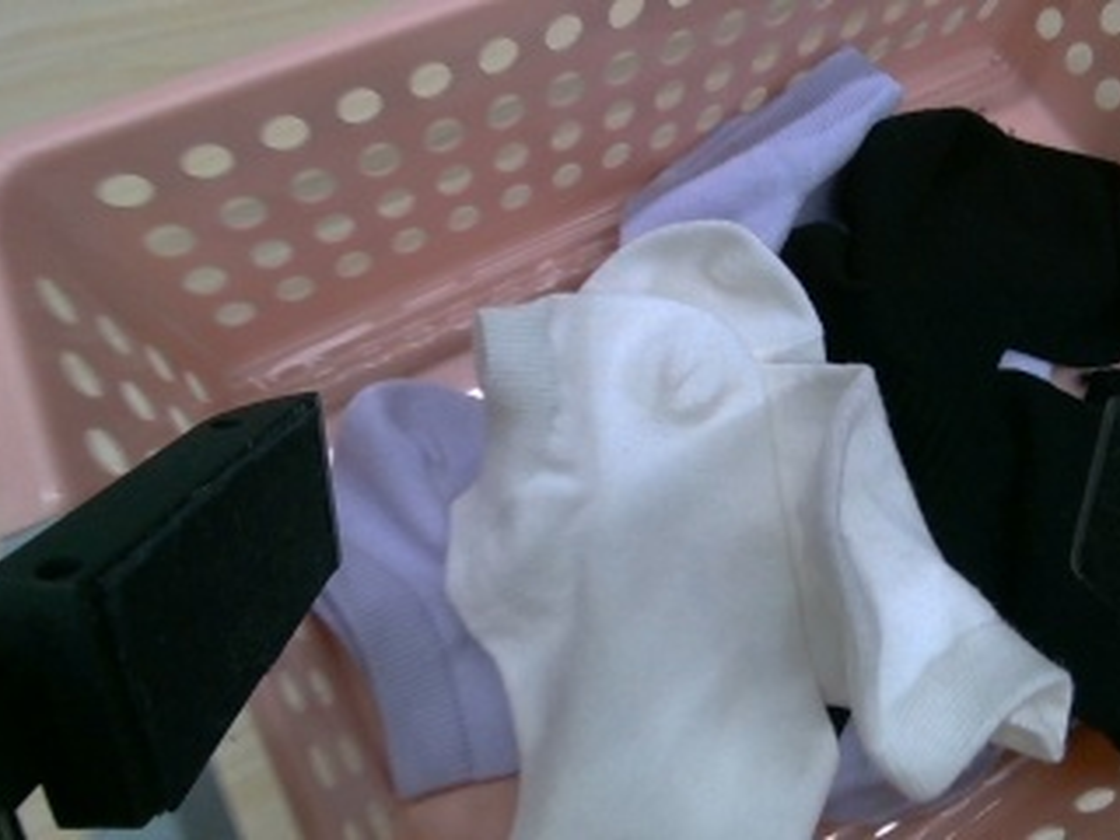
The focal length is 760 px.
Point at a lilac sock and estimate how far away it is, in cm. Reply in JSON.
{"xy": [411, 442], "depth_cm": 18.5}
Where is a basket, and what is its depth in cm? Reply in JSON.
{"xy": [239, 239], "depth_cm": 16.3}
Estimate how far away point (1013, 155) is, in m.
0.233
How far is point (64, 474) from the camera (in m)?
0.111
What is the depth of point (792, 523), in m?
0.166
